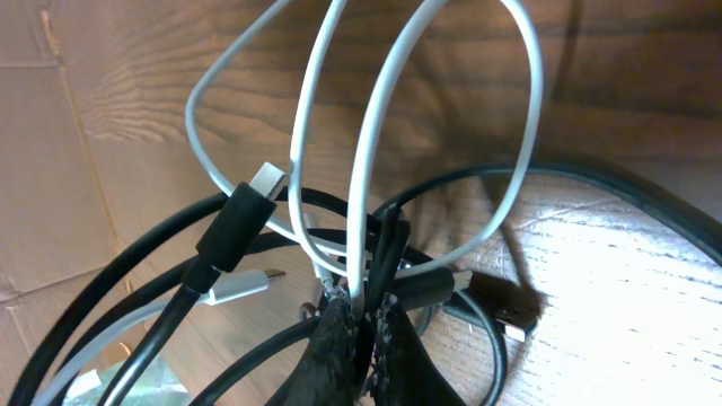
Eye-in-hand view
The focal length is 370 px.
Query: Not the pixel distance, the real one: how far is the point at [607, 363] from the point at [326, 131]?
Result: It comes to 14.1 centimetres.
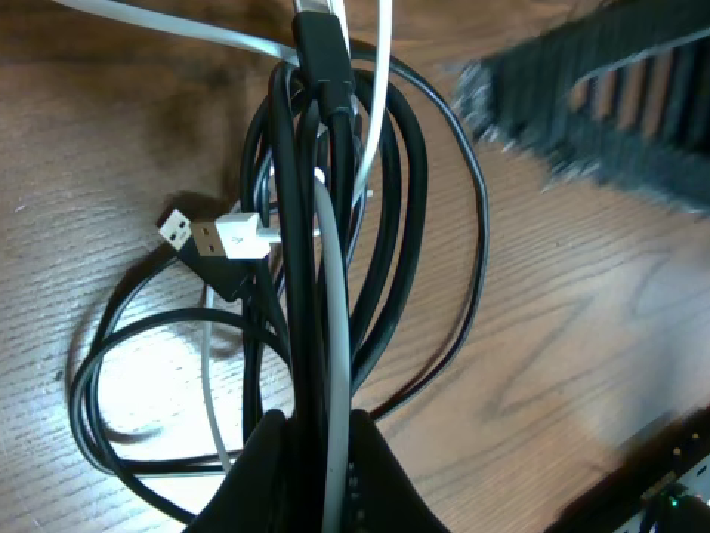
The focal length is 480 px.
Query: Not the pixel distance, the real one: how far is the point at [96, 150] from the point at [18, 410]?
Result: It comes to 10.2 centimetres.
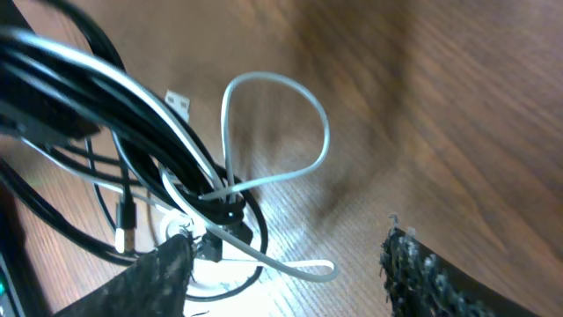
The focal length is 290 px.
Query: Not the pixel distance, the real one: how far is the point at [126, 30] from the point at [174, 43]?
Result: It comes to 7.8 centimetres.
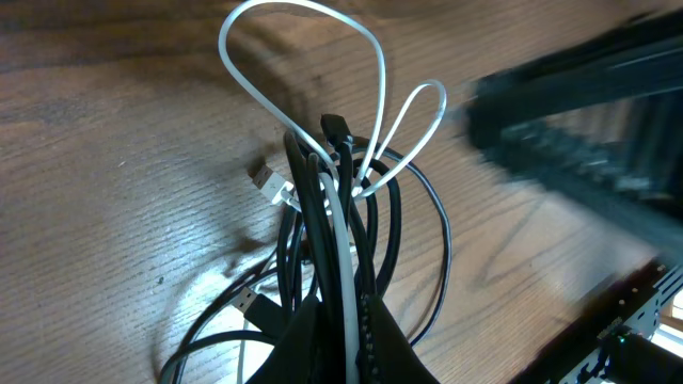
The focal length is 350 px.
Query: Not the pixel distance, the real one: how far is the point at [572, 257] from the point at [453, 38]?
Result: It comes to 28.3 centimetres.
